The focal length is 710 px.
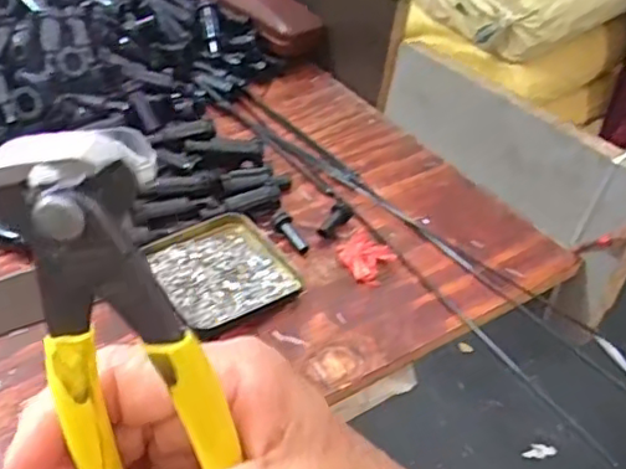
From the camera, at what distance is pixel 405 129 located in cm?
70.5

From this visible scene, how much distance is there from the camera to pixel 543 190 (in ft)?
1.962

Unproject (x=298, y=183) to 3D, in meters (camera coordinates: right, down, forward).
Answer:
(-0.014, -0.041, 0.620)

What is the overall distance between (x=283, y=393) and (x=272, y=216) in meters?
0.368

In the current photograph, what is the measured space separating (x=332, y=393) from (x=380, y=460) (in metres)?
0.249

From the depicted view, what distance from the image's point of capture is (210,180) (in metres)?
0.571

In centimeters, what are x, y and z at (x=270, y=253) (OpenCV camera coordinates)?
(-3.4, 1.7, 54.5)

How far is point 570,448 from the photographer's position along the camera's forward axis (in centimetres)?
126.1

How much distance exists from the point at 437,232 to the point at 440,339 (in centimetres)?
12.2

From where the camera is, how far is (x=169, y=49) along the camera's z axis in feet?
2.297

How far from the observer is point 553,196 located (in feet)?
1.945

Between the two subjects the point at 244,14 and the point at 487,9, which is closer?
the point at 244,14

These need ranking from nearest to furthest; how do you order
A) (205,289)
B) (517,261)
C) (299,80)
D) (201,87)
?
(205,289) < (517,261) < (201,87) < (299,80)

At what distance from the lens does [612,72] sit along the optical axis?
1595 millimetres

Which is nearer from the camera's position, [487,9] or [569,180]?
[569,180]

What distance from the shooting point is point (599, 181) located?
1.814ft

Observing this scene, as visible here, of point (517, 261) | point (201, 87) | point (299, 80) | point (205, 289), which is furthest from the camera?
point (299, 80)

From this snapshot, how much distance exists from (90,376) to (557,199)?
1.586 feet

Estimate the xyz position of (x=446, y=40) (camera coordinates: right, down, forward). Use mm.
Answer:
(273, -397, 1574)

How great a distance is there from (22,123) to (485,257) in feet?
1.257

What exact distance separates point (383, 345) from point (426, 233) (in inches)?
4.95

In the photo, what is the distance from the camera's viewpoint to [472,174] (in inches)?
25.63
